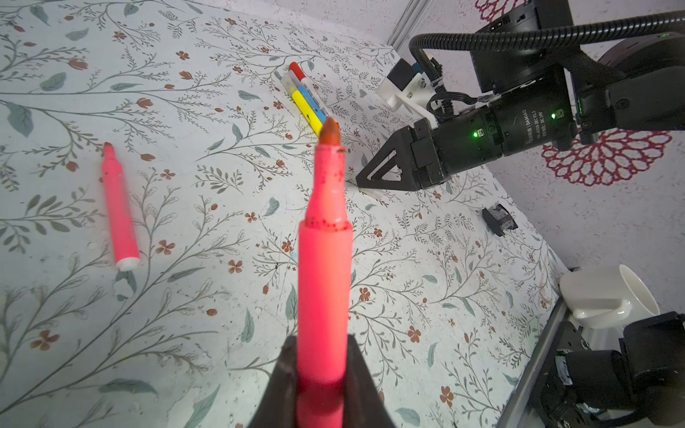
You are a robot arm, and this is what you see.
Input: Could you estimate how far point <283, 147> is from the camera, in centimetres?
Output: 34 cm
Input: Range to point <251, 348>, in centimetres?
Output: 21 cm
Input: What's the depth to point <523, 356>, in centimetres?
Output: 34 cm
Input: Identify the one closer to the camera: point <389, 98> or point <185, 291>.
Output: point <185, 291>
